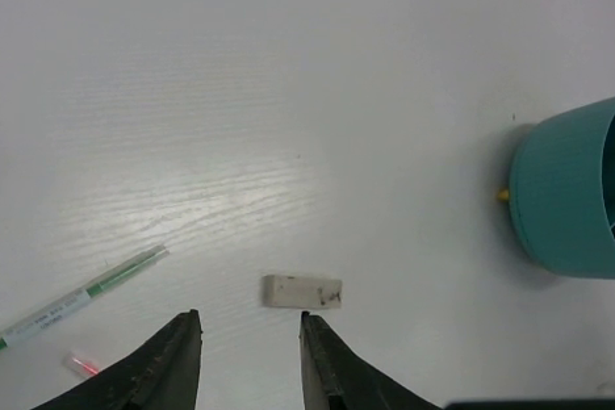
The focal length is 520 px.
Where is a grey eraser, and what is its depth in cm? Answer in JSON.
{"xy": [302, 291], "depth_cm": 34.7}
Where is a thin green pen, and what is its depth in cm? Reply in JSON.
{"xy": [44, 319], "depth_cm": 27.7}
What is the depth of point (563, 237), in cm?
40.2
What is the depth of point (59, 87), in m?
0.285
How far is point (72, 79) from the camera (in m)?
0.289
